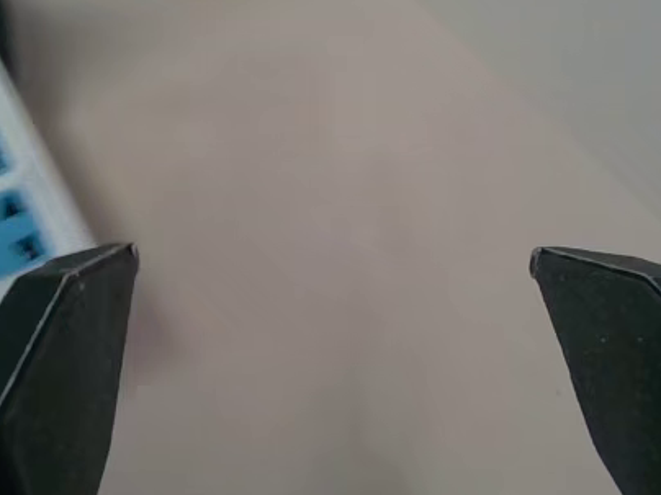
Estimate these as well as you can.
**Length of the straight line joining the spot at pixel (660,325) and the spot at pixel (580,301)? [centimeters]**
about 1.8 centimeters

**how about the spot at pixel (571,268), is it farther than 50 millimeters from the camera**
yes

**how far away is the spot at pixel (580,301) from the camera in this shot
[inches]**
about 3.6 inches

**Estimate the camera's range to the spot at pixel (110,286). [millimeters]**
about 90 millimeters

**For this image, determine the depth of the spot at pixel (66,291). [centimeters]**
about 7.3 centimeters

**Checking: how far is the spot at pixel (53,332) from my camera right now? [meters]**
about 0.067 meters

